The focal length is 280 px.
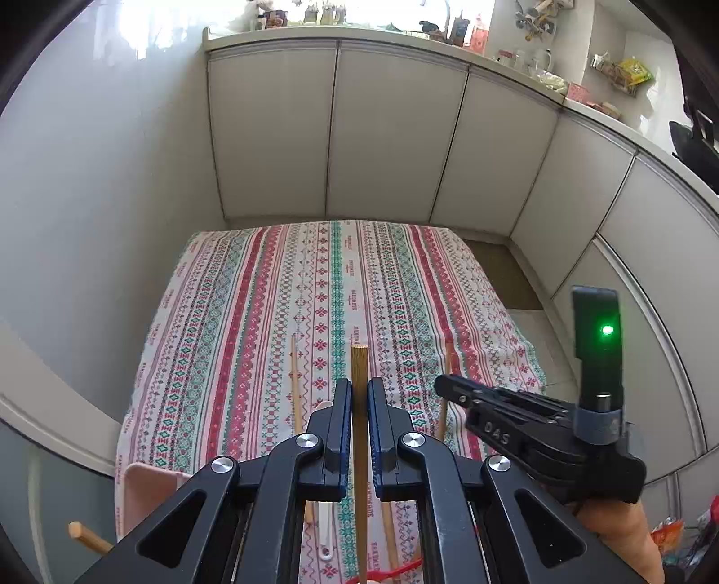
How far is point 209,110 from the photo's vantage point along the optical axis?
0.597 meters

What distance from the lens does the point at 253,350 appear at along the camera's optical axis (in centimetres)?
34.7

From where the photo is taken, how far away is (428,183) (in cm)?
88.4

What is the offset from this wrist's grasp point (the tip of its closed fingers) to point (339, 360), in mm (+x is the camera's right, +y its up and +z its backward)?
(-28, -23, -224)

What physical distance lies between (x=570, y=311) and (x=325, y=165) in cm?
96.4

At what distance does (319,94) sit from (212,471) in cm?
89.6

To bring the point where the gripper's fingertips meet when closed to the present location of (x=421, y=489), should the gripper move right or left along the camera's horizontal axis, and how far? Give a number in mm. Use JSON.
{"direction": "right", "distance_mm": 17}

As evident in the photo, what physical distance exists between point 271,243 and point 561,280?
3.018 feet

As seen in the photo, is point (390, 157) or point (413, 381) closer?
point (413, 381)

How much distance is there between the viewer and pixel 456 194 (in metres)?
0.923

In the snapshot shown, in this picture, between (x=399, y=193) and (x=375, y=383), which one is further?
(x=399, y=193)

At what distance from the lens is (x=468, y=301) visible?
445 millimetres

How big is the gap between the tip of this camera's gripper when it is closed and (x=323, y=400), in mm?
203

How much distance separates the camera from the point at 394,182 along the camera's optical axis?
0.879m

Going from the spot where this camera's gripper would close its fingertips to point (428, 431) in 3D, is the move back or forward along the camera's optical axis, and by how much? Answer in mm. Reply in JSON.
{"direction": "forward", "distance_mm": 163}

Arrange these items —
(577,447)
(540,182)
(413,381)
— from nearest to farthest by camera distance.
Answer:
(577,447), (413,381), (540,182)

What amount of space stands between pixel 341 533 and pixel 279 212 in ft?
3.245

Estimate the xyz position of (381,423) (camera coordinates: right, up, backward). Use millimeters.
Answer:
(7, -36, -87)

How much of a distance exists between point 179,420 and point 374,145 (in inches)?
34.64

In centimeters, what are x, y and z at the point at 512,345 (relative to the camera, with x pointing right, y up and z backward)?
(24.4, -4.8, -39.6)

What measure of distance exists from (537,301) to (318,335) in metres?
0.960

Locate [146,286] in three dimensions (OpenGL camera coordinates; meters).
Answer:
(-0.481, 0.065, -0.481)

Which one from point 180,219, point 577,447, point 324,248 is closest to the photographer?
point 577,447

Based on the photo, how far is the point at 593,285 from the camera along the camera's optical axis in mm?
630

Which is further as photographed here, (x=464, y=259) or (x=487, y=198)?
(x=487, y=198)

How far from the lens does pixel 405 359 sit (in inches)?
14.42

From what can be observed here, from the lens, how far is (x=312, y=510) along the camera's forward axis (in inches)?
9.08
